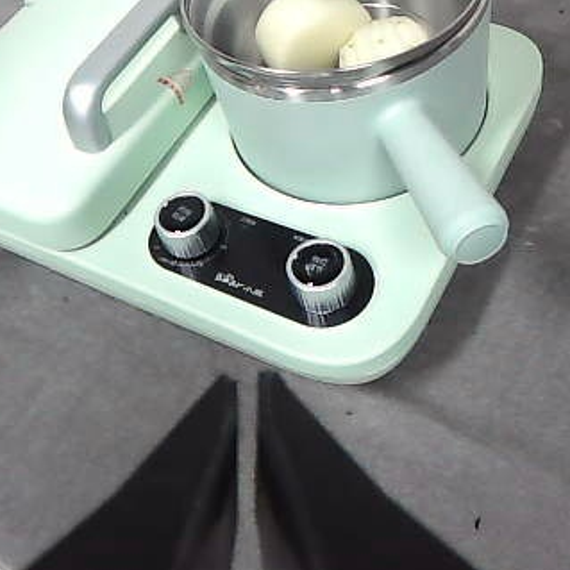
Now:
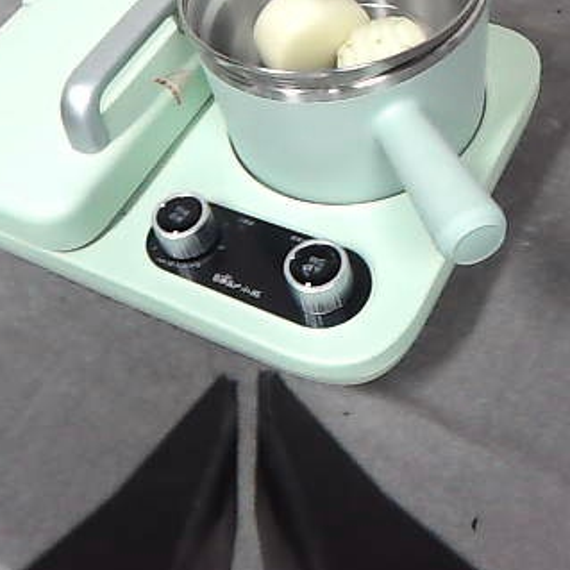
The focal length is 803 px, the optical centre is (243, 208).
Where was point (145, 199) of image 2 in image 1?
[147, 198]
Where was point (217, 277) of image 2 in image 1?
[219, 277]
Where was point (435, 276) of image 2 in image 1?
[437, 275]
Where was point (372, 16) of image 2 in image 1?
[374, 16]
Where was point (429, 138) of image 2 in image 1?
[432, 138]
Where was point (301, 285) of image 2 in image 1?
[303, 284]
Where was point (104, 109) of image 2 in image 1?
[106, 109]
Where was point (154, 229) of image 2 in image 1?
[156, 228]
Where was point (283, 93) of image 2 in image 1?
[285, 93]
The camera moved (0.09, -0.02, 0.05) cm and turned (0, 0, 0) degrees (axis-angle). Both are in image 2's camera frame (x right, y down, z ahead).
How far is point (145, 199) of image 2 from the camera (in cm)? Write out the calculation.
Same point in image 1: (147, 198)
Lens distortion: small
With the camera's turn undone = (147, 198) rotated by (0, 0, 0) degrees = (147, 198)
Parallax in x = 147 − 145 = 2 px, too small to triangulate
Depth ≈ 47.5 cm
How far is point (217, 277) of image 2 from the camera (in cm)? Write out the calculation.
Same point in image 1: (219, 277)
Lens distortion: small
With the camera's turn undone = (219, 277) rotated by (0, 0, 0) degrees = (219, 277)
Parallax in x = 219 − 217 = 2 px, too small to triangulate
Depth ≈ 42.9 cm
